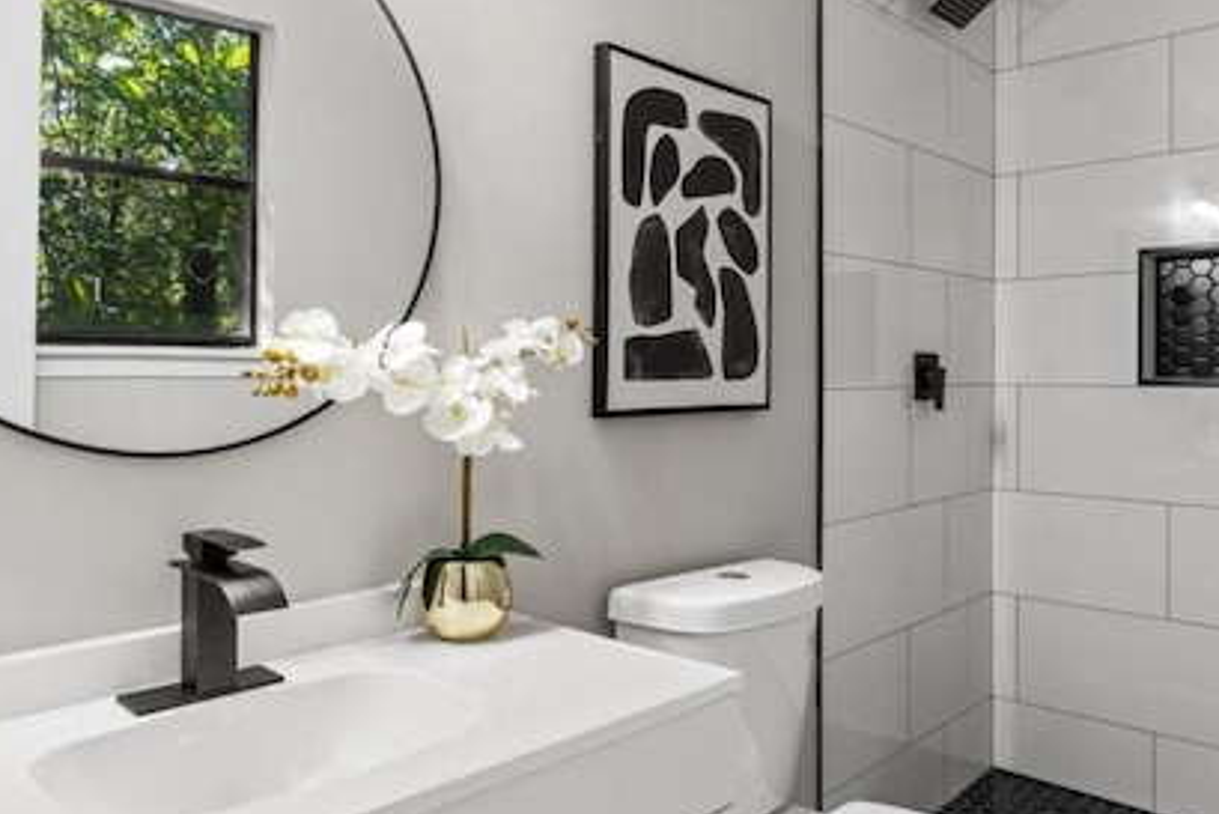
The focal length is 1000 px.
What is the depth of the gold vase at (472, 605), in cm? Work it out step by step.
Edge pixels: (421, 600), (512, 600)
Physical size ~ 11.7 cm
Size in pixels = 512 - 421 = 91 px
Depth = focal length * physical size / size in pixels = 1000 * 11.7 / 91 = 128.6 cm
